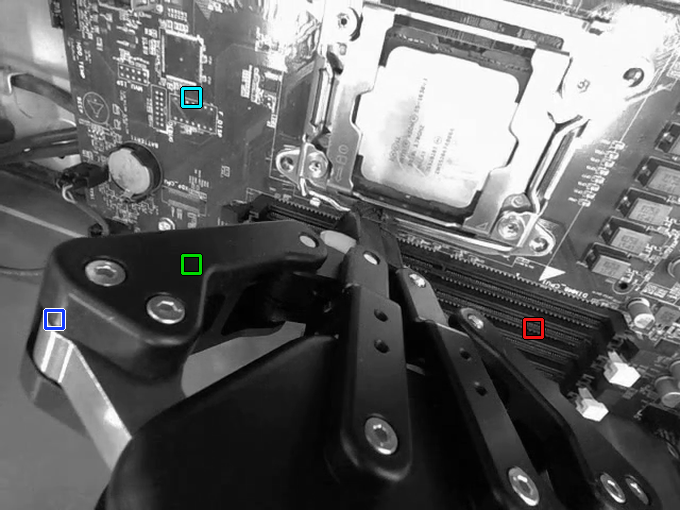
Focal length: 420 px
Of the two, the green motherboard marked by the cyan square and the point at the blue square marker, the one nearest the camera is the point at the blue square marker.
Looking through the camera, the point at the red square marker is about 159 millimetres away.
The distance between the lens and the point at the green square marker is 82 millimetres.
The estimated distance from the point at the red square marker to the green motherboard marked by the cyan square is 155 millimetres.
